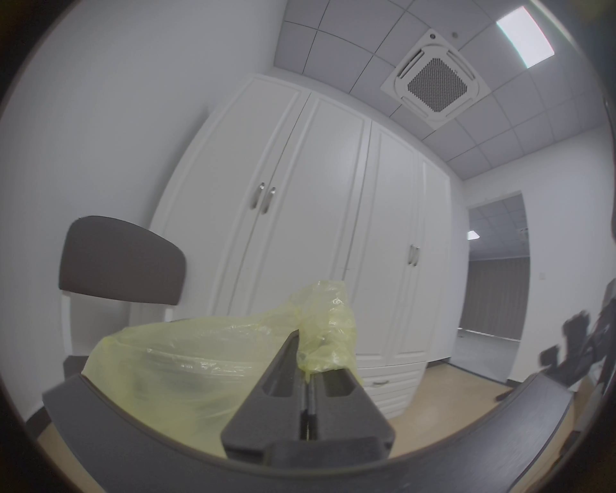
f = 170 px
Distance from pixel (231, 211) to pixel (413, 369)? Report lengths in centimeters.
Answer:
128.8 cm
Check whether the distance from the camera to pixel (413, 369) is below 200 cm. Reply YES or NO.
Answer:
YES
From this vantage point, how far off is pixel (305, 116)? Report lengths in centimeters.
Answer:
69.8 cm
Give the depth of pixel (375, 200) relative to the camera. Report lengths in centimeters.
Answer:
75.4 cm
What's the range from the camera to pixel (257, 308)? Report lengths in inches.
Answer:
22.4 in
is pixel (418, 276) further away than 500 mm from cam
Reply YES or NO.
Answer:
YES
